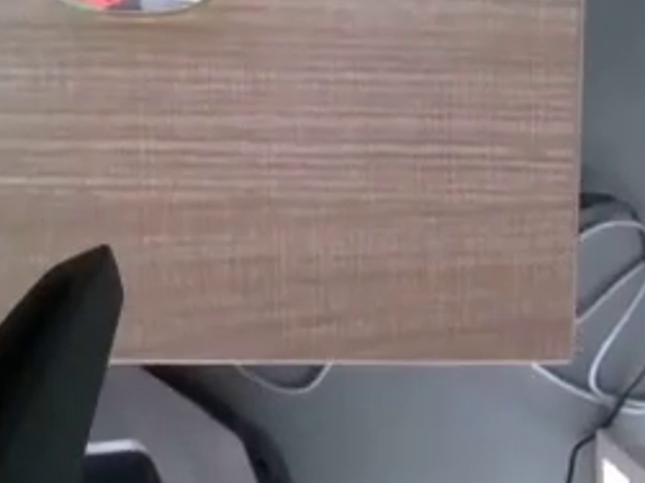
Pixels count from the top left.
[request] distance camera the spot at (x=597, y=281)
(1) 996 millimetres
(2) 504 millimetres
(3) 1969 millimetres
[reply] 1
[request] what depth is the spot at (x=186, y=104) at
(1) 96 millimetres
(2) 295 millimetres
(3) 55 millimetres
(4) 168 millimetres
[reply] 2
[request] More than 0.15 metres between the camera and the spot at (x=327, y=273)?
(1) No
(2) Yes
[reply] 2
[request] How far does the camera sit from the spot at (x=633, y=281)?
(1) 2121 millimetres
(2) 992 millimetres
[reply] 2
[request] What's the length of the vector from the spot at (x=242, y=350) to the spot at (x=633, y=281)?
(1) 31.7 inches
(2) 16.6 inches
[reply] 1
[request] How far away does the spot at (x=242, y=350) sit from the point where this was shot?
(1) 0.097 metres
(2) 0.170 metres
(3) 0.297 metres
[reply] 3
